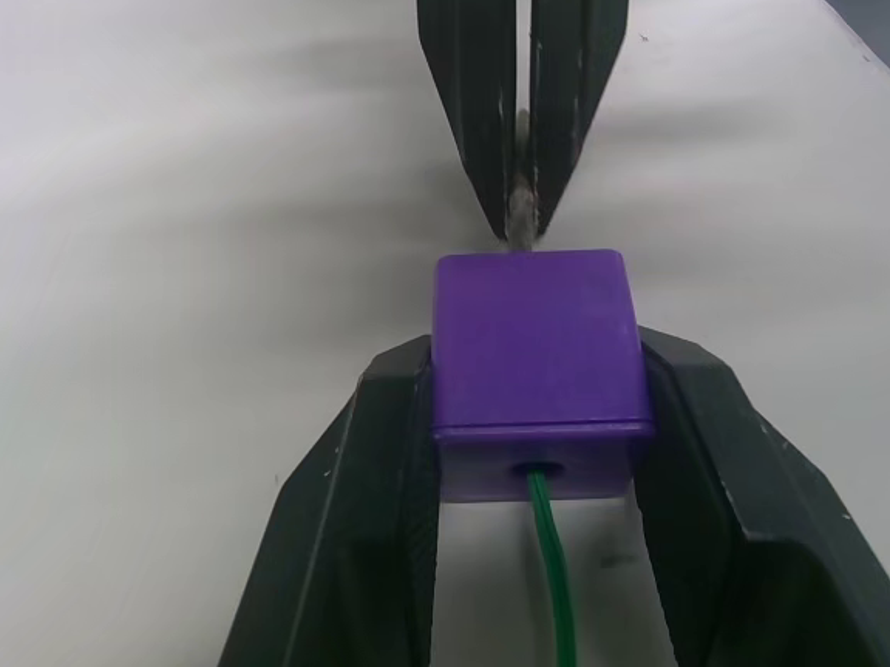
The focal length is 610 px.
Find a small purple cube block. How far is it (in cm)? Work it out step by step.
Position in the image: (538, 340)
Edge pixels: (539, 251), (544, 472)
Size in pixels = √((544 − 539)² + (472 − 251)²) = 221 px
Real size ≈ 3.2 cm
Distance = focal length × real size ÷ size in pixels = 610 × 3.2 ÷ 221 = 8.8 cm
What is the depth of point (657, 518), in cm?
7.8
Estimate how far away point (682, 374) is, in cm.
7.4
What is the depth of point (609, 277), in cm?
8.7
